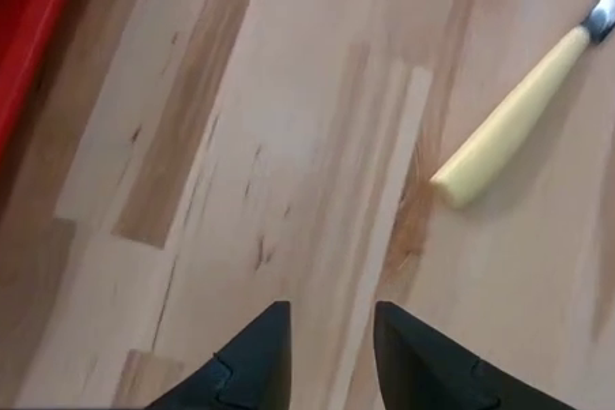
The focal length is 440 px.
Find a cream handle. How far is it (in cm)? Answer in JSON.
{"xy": [468, 172], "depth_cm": 18.3}
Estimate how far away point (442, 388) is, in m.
0.07
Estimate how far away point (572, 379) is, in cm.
19.2
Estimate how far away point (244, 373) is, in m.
0.07
